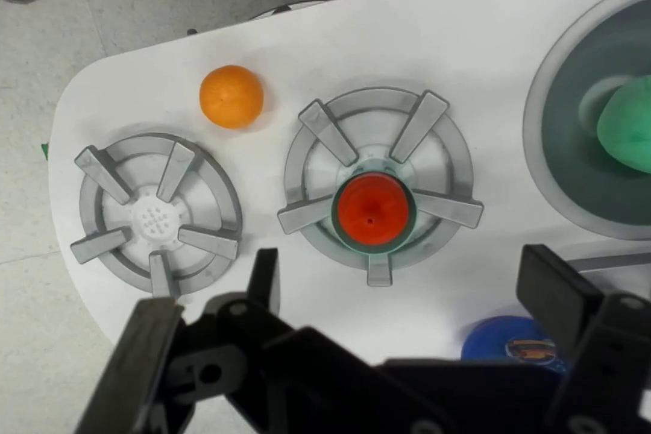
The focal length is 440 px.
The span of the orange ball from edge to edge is 4.2 cm.
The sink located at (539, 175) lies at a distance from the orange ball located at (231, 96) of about 21.0 cm.
